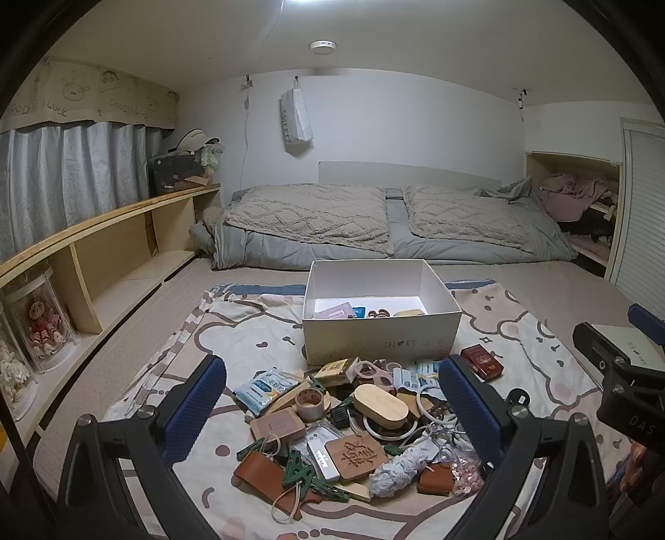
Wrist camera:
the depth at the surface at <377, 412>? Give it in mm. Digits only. 322
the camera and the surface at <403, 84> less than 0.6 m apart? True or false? false
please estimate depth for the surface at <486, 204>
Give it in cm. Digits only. 110.1
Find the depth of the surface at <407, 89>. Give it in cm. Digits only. 105.8
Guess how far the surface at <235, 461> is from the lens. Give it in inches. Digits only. 10.9
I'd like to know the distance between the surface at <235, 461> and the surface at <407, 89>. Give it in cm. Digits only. 164.2
